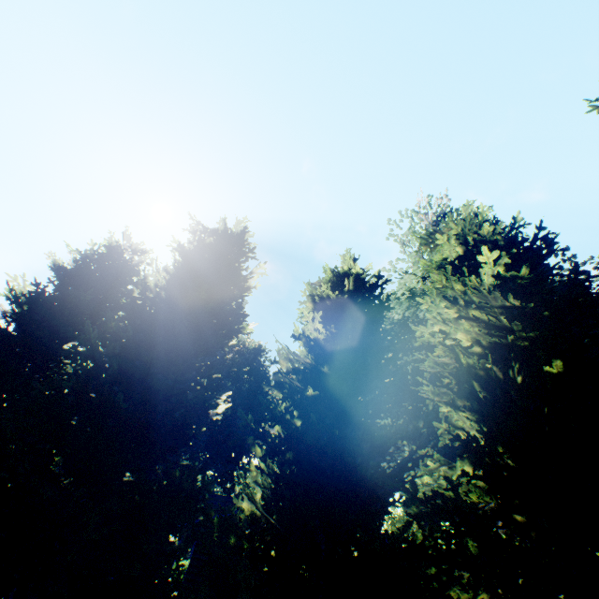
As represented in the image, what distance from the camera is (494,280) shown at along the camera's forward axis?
30.5 ft

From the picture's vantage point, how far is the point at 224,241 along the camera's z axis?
38.2ft

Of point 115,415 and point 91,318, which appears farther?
point 91,318

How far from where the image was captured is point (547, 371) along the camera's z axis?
20.8 ft

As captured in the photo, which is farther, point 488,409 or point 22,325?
point 22,325

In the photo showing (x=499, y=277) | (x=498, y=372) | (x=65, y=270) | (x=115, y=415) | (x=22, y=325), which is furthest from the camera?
(x=65, y=270)

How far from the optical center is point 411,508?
7328 mm

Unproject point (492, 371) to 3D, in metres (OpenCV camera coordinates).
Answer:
(4.78, 1.77, 7.41)

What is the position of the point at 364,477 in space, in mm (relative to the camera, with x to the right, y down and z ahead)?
(1230, 3372, 5664)

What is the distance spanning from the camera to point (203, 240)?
35.7ft

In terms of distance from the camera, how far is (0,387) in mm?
8508

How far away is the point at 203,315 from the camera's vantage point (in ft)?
29.4

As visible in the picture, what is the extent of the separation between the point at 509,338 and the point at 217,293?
8645mm

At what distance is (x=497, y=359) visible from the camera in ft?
26.1

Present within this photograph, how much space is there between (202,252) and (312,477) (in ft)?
26.7

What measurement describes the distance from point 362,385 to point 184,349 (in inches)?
189

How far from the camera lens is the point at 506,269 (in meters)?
9.09

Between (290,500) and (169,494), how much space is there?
2.59 metres

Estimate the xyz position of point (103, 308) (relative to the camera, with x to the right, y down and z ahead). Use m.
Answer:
(-6.61, 0.30, 10.10)

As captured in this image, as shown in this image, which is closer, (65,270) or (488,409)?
(488,409)

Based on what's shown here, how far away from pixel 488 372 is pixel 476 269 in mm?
4430

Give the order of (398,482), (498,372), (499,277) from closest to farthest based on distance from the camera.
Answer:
(398,482), (498,372), (499,277)

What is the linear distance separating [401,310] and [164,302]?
14930mm
